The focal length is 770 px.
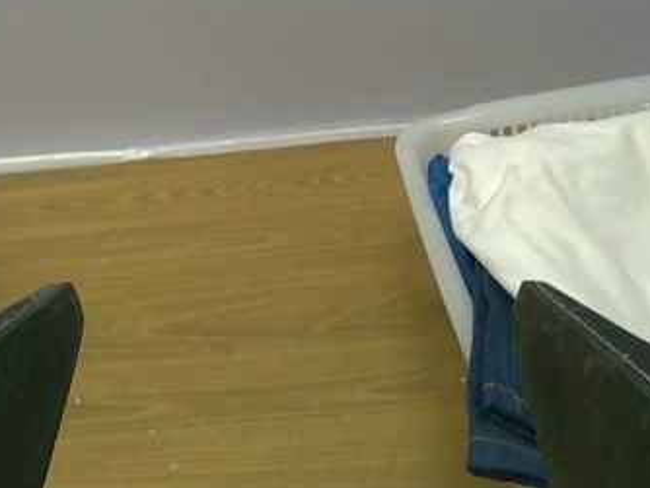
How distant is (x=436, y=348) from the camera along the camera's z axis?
0.518 meters

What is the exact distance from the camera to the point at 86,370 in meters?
0.544

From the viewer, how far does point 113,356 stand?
552 millimetres

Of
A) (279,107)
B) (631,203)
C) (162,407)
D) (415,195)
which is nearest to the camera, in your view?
(631,203)

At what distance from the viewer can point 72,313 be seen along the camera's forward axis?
14.7 cm

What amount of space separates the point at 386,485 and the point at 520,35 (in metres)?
0.440

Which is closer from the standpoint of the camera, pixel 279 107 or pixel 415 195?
pixel 415 195

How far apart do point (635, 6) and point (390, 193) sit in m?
0.282

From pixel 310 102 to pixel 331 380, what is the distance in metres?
0.329

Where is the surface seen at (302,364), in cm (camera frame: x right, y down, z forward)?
(-1.5, 8.1, 52.3)

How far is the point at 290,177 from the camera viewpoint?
0.697 metres

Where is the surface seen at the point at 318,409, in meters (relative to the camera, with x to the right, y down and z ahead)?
(-0.004, 0.105, 0.494)

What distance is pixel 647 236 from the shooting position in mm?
434

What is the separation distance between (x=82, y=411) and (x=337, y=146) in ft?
1.115

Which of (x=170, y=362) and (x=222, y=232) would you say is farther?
(x=222, y=232)

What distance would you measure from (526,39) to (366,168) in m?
0.192

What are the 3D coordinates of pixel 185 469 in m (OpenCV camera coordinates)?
(-0.085, 0.137, 0.472)

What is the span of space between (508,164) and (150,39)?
0.395 meters

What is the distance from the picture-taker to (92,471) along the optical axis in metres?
0.478

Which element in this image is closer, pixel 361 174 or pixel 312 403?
pixel 312 403

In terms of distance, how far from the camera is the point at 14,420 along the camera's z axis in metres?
0.120

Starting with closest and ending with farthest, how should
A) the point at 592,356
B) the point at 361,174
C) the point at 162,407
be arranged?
the point at 592,356 < the point at 162,407 < the point at 361,174

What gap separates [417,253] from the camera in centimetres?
59.4
